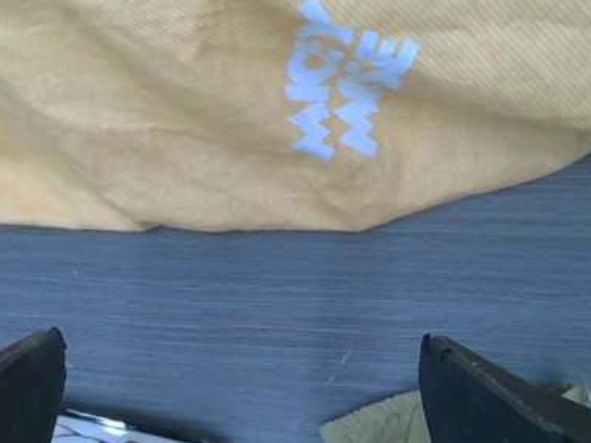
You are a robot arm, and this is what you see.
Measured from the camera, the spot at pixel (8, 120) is 0.38 m away.
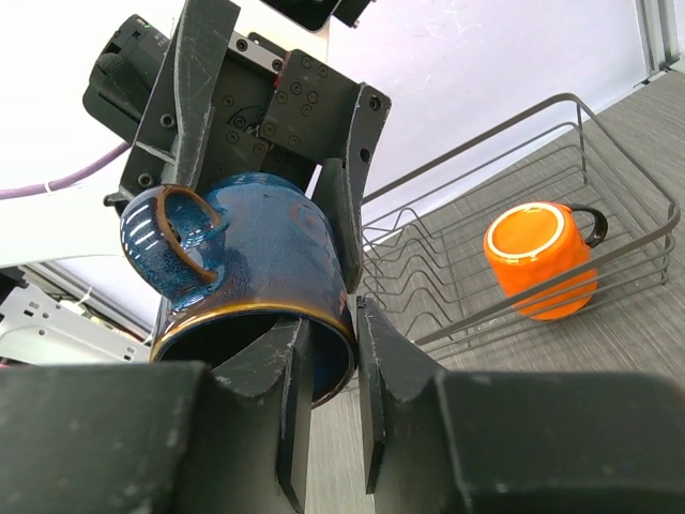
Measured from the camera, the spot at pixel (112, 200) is 0.31 m away.
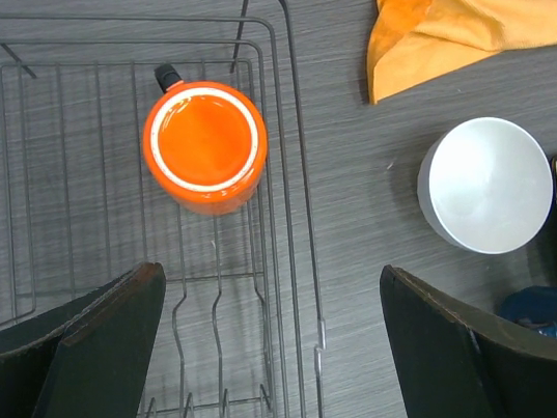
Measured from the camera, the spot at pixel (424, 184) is 0.35 m away.
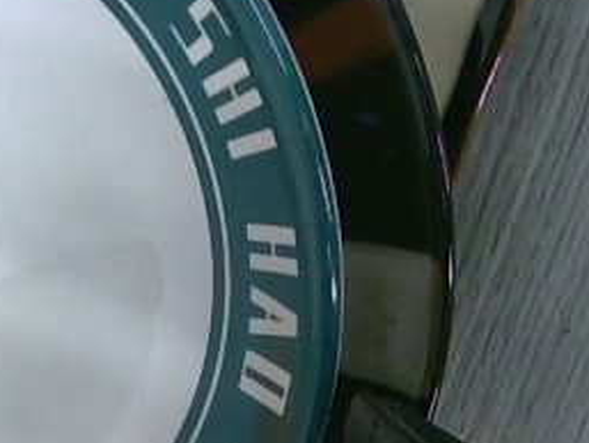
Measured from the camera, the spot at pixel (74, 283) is 0.18 m away.
